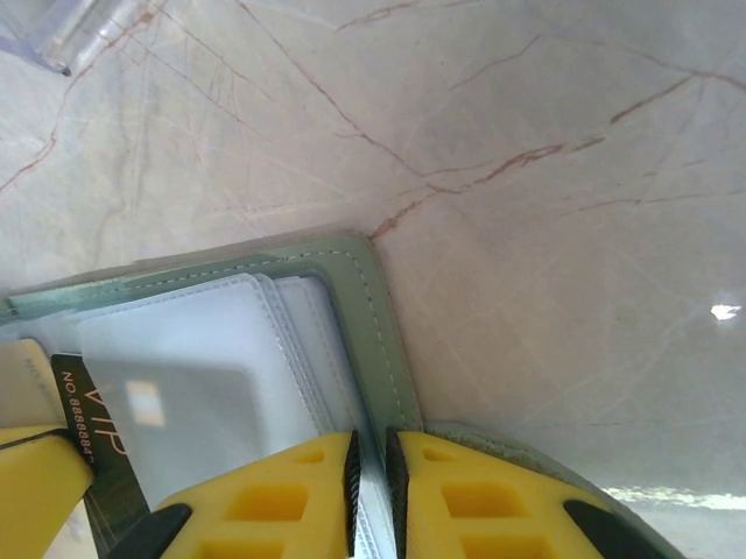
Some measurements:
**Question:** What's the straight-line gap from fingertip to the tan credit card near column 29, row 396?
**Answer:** About 9.8 cm straight-line.

